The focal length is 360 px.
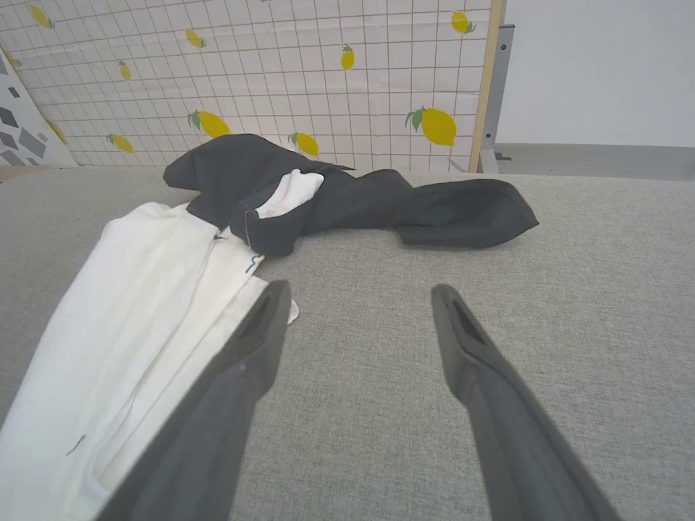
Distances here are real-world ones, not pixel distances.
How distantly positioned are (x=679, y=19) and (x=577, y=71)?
0.655 ft

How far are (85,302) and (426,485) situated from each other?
0.258 metres

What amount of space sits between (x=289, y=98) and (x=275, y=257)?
25.42 inches

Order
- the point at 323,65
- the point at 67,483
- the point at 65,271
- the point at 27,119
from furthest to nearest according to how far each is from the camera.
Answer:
the point at 27,119, the point at 323,65, the point at 65,271, the point at 67,483

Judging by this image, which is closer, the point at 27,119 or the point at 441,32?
the point at 441,32

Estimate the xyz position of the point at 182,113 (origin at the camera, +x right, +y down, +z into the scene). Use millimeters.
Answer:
(-427, -378, 905)

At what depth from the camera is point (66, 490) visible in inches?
6.96

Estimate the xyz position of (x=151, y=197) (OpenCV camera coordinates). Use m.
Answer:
(-0.217, -0.070, 0.389)

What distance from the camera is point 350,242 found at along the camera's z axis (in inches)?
11.85

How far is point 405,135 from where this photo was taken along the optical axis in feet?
2.666

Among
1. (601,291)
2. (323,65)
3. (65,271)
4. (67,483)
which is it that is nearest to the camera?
(67,483)

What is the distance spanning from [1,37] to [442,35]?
109.1 centimetres

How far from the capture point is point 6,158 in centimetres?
115.2

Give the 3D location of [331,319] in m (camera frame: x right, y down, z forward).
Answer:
(-0.011, 0.041, 0.246)

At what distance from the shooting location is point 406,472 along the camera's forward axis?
0.179 m

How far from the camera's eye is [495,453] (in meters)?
0.066

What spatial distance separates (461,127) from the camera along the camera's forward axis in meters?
0.770

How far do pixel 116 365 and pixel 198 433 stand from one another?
0.206 metres

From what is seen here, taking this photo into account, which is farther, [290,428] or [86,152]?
[86,152]

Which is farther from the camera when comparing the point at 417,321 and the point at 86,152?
the point at 86,152

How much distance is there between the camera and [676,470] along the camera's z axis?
0.551 ft

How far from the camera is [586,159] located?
3.039ft

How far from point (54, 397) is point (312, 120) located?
0.761 m
